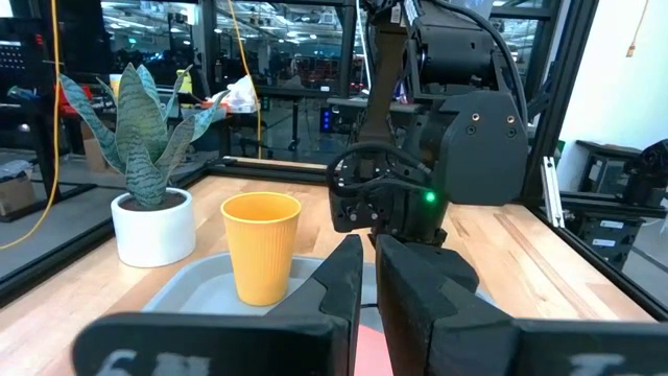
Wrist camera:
Prompt: Hauling the potted plant over to the cup, which side of the potted plant is the trailing side, left or right? Return JSON.
Response: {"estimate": "left"}

Prompt: If you faced the camera, which of your ears, left or right, would be nearer to the potted plant? Return JSON.
Response: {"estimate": "right"}

